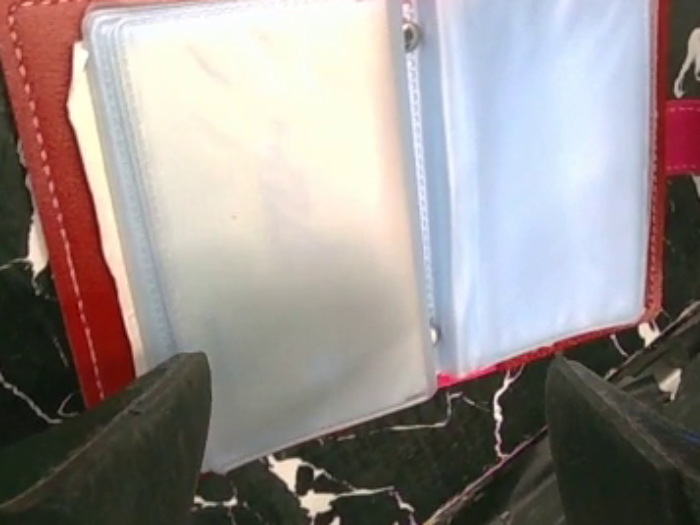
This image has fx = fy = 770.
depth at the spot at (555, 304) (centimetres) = 19.9
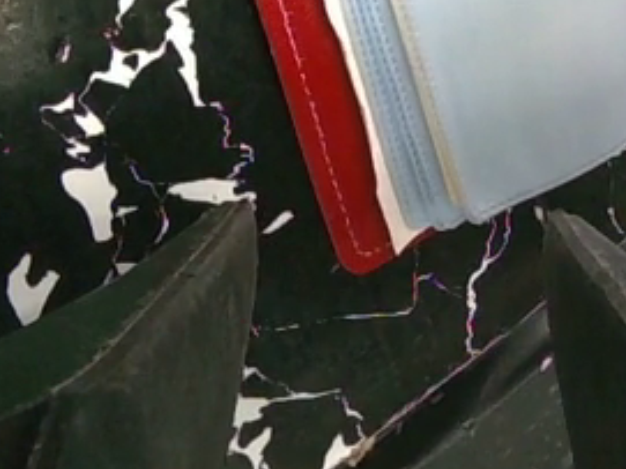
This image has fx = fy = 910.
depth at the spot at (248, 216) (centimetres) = 14.2
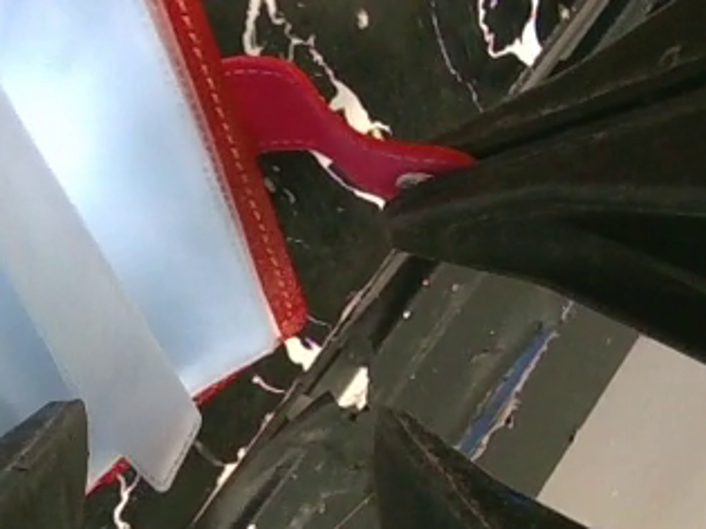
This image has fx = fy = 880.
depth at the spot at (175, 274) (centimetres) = 16.2
